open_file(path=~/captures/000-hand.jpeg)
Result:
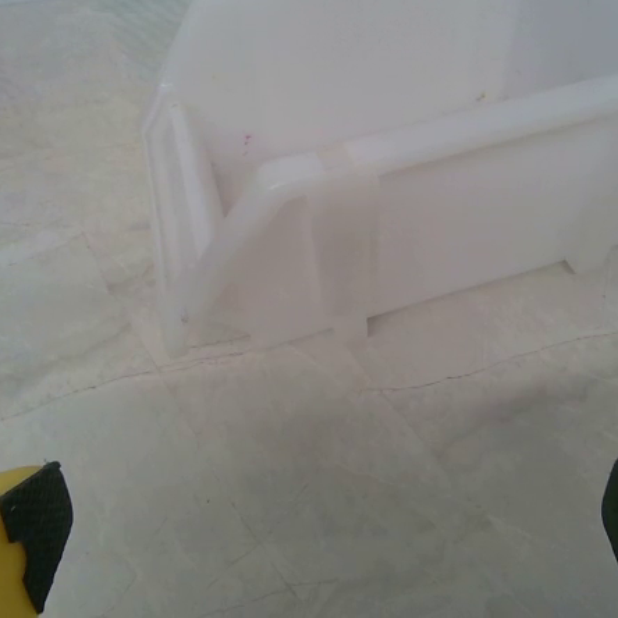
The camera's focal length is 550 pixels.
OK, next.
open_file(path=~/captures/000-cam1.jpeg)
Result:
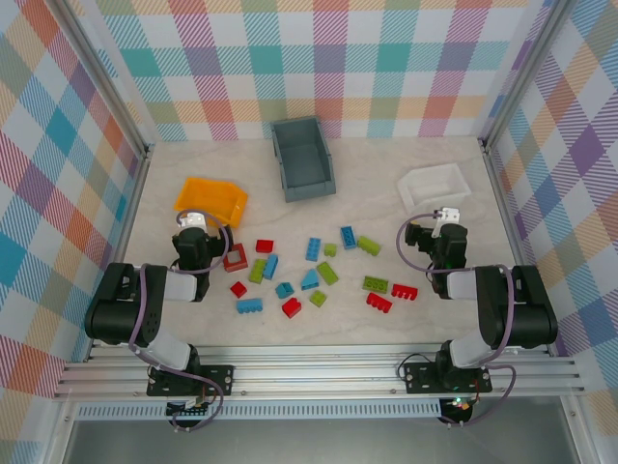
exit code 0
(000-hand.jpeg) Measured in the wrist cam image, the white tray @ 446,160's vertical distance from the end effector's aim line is 39 millimetres up.
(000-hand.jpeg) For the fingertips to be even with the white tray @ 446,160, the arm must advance 73 millimetres.
